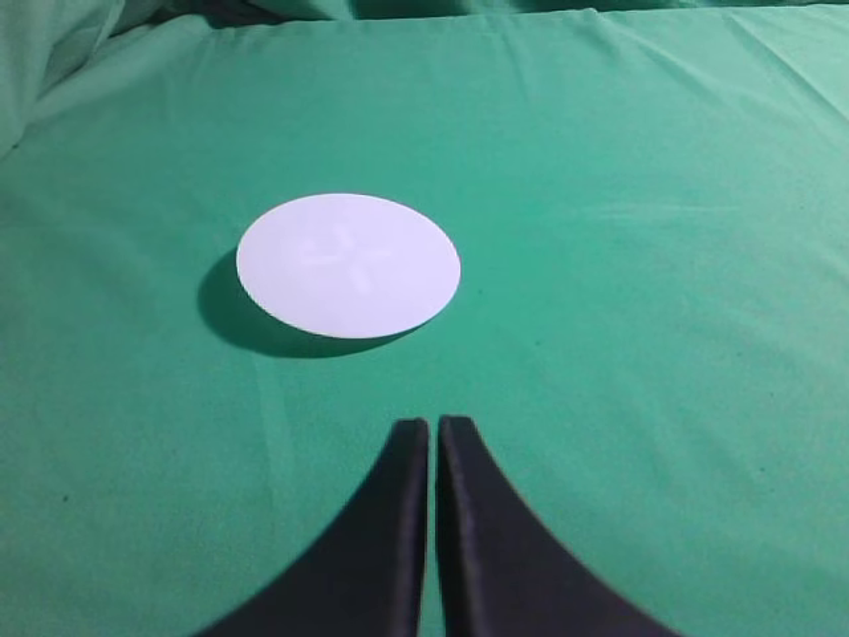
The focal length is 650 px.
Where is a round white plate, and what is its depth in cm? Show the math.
Pixel: (342, 266)
Opposite edges: (238, 266), (459, 266)
Size in the image = 459 - 238 = 221 px
Physical size ≈ 11.6 cm
Distance from the camera = focal length · physical size / size in the image = 650 · 11.6 / 221 = 34.1 cm
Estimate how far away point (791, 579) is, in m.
0.222
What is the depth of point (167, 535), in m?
0.237
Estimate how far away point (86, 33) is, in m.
0.551
